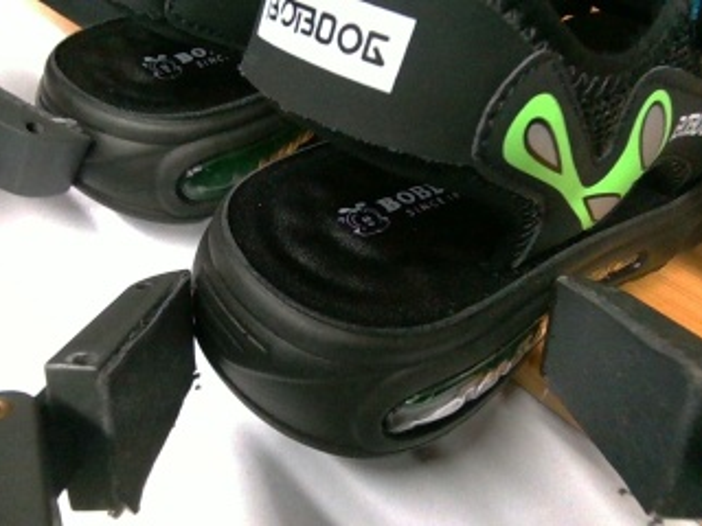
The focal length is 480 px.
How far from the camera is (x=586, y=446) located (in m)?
0.12

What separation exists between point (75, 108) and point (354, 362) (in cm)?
10.0

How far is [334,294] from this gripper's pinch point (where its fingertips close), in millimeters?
25

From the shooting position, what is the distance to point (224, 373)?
8.2 cm

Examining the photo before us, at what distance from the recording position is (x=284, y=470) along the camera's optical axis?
11.6 cm

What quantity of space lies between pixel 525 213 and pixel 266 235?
0.167 feet

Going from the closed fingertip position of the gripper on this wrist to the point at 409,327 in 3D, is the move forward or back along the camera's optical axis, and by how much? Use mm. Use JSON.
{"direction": "back", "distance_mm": 26}

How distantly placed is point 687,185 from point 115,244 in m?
0.17

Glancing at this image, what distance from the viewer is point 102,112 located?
0.392 feet

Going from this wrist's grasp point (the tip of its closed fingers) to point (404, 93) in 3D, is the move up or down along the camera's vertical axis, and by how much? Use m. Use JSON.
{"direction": "up", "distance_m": 0.032}

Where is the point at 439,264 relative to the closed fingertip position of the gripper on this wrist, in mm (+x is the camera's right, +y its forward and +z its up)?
(16, -14, 6)

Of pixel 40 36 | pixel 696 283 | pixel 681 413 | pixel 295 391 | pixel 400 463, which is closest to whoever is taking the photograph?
pixel 681 413

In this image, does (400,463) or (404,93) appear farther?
(400,463)

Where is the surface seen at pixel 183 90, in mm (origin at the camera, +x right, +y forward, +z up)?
(-47, 130, 48)

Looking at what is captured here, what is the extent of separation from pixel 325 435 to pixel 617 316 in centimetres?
5.5

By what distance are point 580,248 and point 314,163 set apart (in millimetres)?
60

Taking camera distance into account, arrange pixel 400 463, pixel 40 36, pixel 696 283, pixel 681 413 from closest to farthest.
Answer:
pixel 681 413 < pixel 400 463 < pixel 696 283 < pixel 40 36

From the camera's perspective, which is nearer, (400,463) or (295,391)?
(295,391)

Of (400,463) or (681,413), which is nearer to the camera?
(681,413)

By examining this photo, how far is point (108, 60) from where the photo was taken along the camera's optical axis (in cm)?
13.2

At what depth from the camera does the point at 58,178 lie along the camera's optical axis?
120mm

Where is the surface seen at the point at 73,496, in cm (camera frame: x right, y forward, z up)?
(-3.7, 6.1, -3.1)

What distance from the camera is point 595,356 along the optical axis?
81 millimetres

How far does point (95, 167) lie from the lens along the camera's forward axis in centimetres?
12.4

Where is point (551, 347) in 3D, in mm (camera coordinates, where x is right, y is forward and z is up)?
(37, 91, -16)

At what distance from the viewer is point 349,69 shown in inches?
2.86
